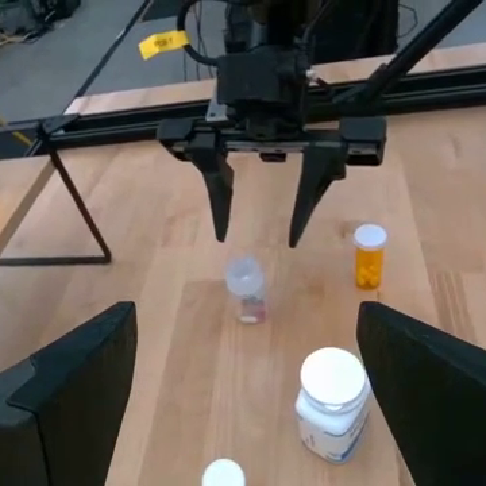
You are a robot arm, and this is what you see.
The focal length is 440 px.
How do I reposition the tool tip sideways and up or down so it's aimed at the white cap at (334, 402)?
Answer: 6.5 cm right; 12.0 cm down.
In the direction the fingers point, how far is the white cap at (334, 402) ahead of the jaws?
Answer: 11.5 cm.
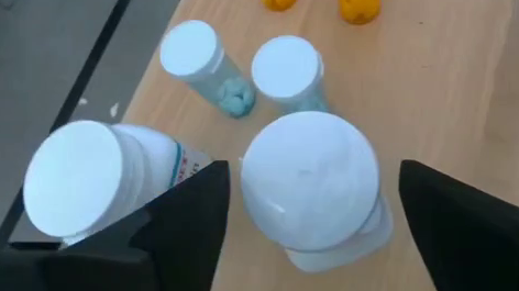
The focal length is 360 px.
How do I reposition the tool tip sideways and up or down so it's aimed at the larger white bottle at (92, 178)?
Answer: 7.0 cm left; 0.2 cm down.
